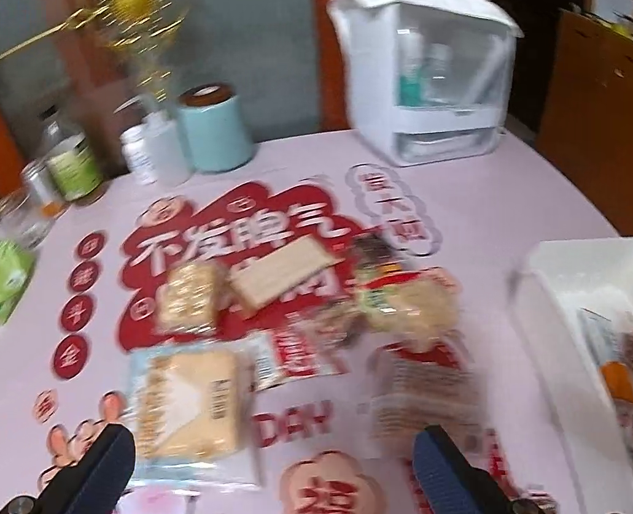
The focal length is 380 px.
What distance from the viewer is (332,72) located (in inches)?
25.70

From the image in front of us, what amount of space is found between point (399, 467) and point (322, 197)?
0.380 meters

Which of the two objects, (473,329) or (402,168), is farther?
(402,168)

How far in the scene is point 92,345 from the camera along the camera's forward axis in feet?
1.213

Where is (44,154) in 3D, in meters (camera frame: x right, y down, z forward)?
(-0.446, -0.200, 0.506)

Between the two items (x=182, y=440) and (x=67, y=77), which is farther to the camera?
(x=67, y=77)

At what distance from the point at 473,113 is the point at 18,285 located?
2.473ft

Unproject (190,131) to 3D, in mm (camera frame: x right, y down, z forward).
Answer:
(-194, -208, 560)

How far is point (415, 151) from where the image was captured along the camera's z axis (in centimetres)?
58.8

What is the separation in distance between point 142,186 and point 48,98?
265 millimetres

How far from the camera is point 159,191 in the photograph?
1.932ft

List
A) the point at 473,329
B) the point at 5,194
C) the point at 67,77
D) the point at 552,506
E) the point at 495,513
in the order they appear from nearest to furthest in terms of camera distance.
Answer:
the point at 495,513, the point at 552,506, the point at 473,329, the point at 67,77, the point at 5,194

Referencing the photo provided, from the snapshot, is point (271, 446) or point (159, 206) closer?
point (271, 446)

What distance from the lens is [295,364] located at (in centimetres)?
33.6

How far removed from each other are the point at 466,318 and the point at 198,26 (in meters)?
0.606

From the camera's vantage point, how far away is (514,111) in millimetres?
2622

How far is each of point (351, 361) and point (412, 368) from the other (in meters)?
0.070

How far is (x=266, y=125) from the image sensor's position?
71.7cm

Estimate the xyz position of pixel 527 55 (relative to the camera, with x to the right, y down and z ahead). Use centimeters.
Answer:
(160.8, -159.0, 223.6)

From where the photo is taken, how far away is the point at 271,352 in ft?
1.129

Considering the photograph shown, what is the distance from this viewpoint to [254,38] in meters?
0.588

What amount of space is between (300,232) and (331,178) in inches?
5.36

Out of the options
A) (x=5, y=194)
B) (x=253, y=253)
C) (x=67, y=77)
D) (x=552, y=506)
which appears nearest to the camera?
(x=552, y=506)
